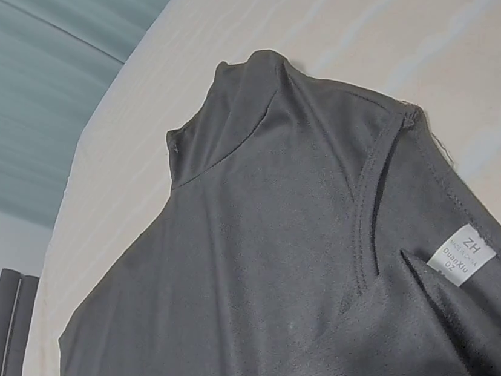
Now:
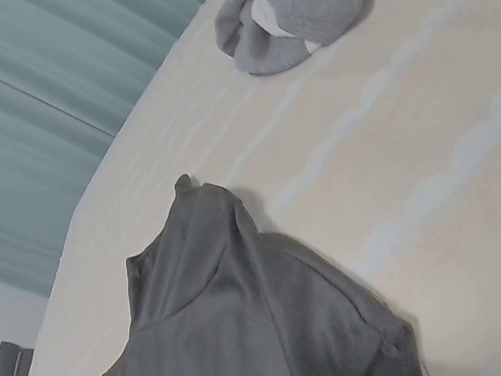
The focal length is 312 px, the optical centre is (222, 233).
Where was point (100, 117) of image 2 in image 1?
[109, 42]
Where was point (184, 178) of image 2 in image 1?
[223, 64]
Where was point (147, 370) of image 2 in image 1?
[191, 212]
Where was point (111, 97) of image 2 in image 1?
[122, 22]
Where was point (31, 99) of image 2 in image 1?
[41, 23]
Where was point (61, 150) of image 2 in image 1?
[69, 75]
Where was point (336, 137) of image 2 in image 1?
[365, 18]
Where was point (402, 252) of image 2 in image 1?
[415, 77]
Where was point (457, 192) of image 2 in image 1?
[452, 41]
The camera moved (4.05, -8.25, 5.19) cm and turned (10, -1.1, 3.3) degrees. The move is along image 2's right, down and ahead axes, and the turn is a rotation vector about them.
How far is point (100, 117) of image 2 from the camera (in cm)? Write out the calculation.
Same point in image 1: (109, 42)
Lens distortion: too large to triangulate
Depth ≈ 147.7 cm
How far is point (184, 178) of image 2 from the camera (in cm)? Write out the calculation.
Same point in image 1: (223, 64)
Lens distortion: too large to triangulate
Depth ≈ 32.9 cm
